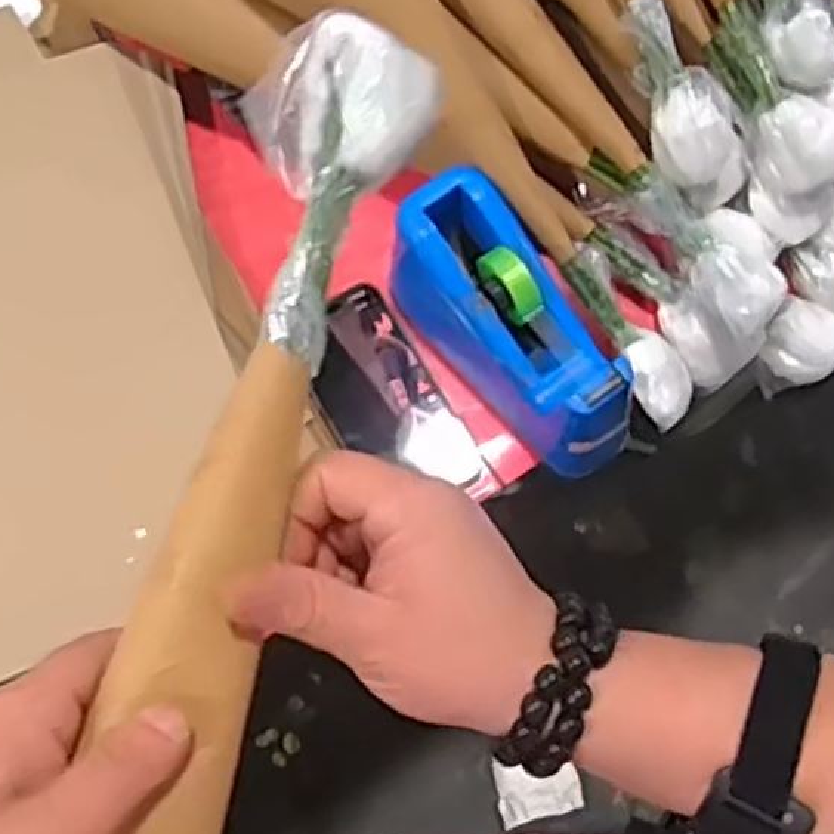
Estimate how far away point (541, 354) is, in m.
0.652
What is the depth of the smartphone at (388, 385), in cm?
73.1
